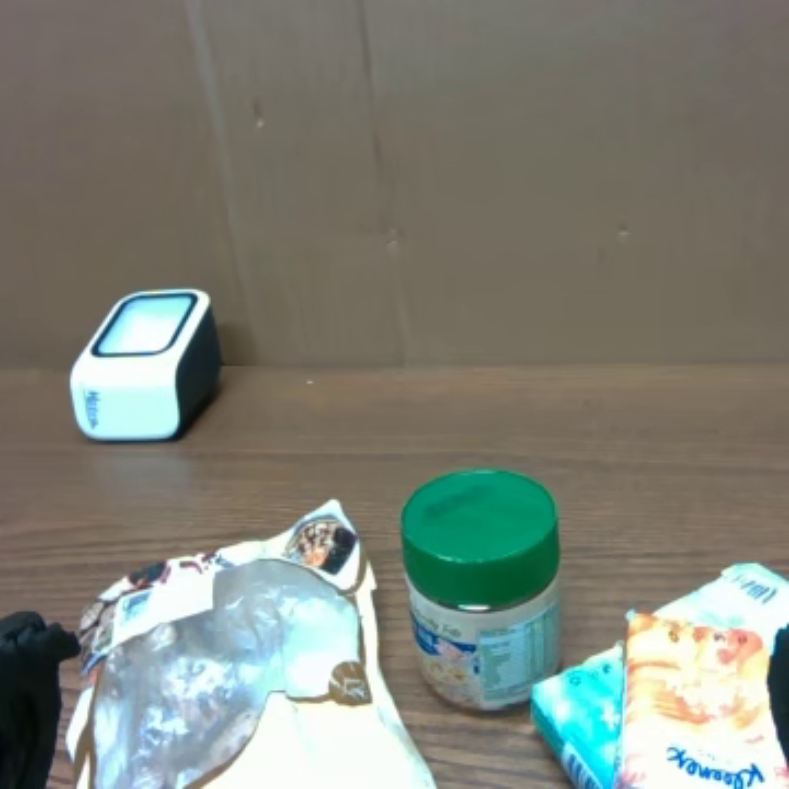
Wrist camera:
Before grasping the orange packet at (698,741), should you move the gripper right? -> Yep
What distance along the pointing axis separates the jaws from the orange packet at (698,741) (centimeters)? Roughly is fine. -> 9 centimeters
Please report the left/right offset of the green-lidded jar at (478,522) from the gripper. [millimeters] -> 18 millimeters right
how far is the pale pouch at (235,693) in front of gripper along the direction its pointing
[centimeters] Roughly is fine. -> 14 centimeters
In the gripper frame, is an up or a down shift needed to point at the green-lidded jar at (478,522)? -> Down
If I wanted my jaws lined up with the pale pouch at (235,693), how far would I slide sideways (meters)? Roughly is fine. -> 0.08 meters left
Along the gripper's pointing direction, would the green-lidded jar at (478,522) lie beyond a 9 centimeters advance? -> Yep
